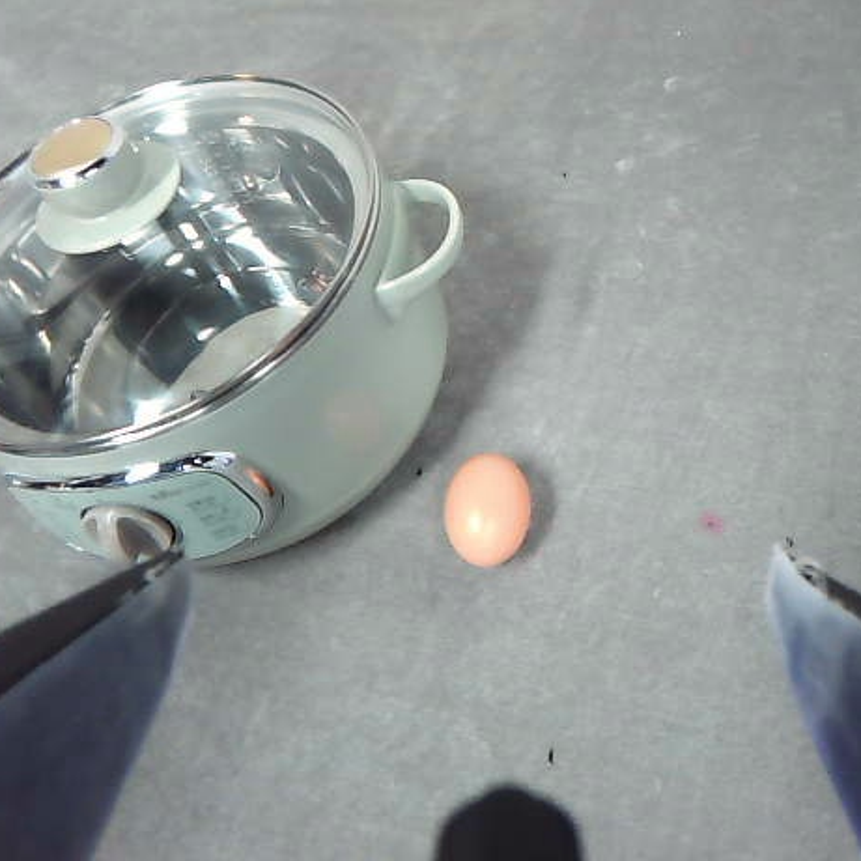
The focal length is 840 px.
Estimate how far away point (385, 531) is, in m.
0.45
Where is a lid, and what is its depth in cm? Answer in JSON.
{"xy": [144, 264], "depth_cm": 48.0}
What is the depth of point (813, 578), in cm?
12.2
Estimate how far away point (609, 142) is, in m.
0.57
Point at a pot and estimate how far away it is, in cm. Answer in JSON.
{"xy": [178, 320], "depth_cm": 50.5}
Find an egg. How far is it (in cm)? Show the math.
Position in the image: (490, 505)
Endpoints: (488, 454), (488, 566)
Size in pixels = 566 - 454 = 112 px
Physical size ≈ 5.5 cm
Distance = focal length · physical size / size in pixels = 840 · 5.5 / 112 = 41.2 cm
